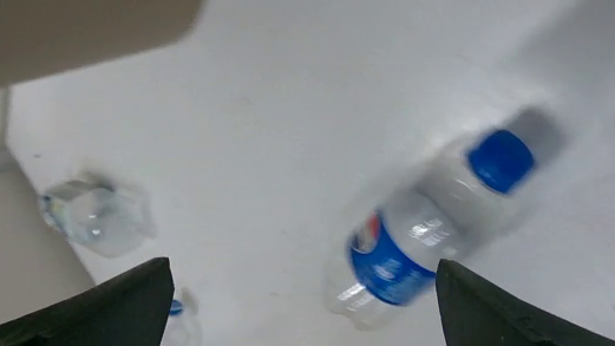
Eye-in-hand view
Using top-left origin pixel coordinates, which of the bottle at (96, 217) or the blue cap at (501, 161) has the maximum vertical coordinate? the bottle
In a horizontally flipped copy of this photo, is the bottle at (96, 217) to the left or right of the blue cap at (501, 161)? right
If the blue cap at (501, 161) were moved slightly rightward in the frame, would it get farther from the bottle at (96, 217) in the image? yes
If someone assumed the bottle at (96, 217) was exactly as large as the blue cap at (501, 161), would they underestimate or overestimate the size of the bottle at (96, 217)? underestimate
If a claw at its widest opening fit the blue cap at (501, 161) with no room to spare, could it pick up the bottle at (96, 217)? no
